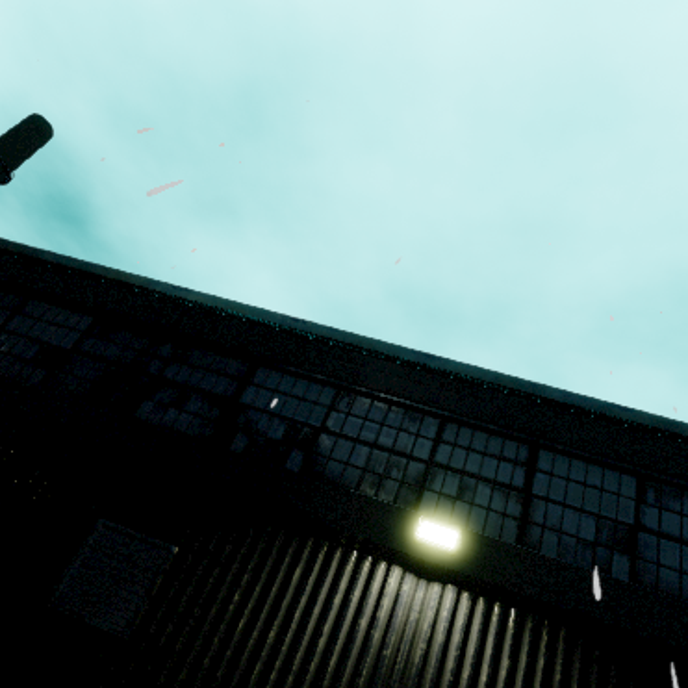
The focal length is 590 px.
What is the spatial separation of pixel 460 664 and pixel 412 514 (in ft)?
5.26

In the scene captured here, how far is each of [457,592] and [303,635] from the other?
5.43 feet

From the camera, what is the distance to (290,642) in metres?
5.84

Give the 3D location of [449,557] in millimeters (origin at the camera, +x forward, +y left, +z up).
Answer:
(6401, -1157, -2336)

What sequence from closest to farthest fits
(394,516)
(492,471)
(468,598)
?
(468,598)
(394,516)
(492,471)

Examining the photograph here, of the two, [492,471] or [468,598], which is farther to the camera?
[492,471]

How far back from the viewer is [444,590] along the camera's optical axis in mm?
6172

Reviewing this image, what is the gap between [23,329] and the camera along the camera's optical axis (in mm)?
8813

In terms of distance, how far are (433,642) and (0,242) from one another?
8.81 m

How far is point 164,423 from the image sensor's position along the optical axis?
25.3 ft

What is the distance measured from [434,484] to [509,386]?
5.50 ft

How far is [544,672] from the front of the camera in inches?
223

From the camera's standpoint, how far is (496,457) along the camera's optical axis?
24.2ft

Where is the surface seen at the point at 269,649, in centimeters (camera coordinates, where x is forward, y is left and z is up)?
(580, 73, -305)

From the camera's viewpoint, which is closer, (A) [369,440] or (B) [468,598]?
(B) [468,598]

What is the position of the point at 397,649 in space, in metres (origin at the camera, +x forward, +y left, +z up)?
(5.79, -0.54, -3.05)

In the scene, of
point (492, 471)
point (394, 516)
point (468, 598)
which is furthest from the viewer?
point (492, 471)

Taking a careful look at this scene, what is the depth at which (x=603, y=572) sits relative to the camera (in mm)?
6437

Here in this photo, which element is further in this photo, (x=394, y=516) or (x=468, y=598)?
(x=394, y=516)

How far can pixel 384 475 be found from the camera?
7.21 meters

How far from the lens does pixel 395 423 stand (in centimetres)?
770

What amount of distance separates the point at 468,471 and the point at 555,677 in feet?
7.75

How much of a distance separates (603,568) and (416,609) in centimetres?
217
